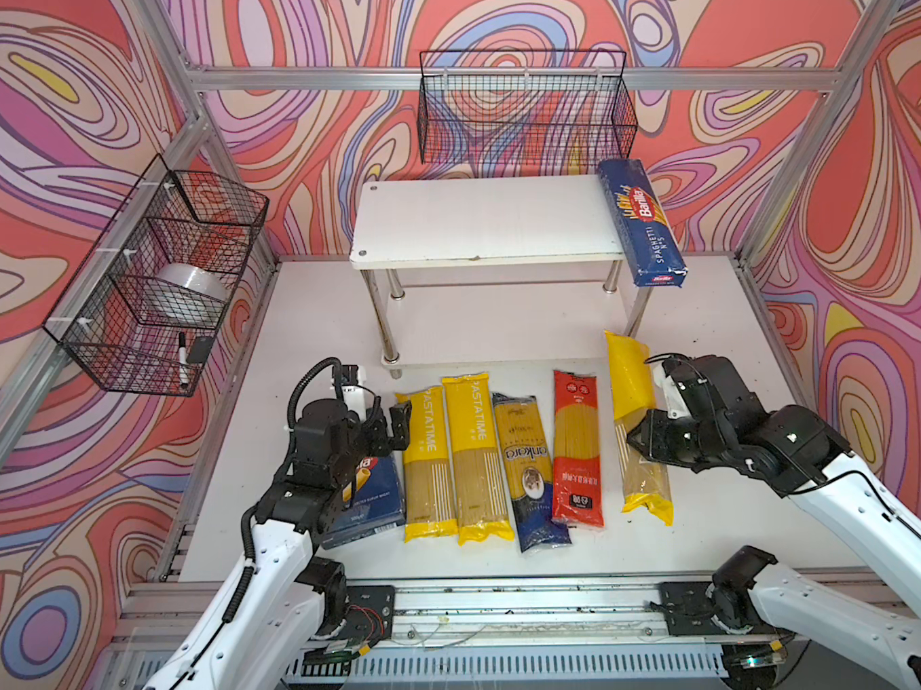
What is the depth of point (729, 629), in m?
0.726
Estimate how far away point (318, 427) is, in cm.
60.4
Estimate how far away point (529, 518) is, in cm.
82.0
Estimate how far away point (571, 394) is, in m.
0.970
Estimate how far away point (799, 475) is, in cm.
47.2
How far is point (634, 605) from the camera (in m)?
0.765
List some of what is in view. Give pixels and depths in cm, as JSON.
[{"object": "blue Barilla spaghetti bag", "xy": [658, 264], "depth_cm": 69.2}, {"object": "red spaghetti bag", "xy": [577, 479], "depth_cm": 85.4}, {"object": "clear blue Ankara spaghetti bag", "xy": [540, 516], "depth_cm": 81.8}, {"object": "blue Barilla pasta box", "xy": [374, 499], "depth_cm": 79.2}]
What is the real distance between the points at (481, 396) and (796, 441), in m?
0.566
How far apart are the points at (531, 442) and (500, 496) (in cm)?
11.4
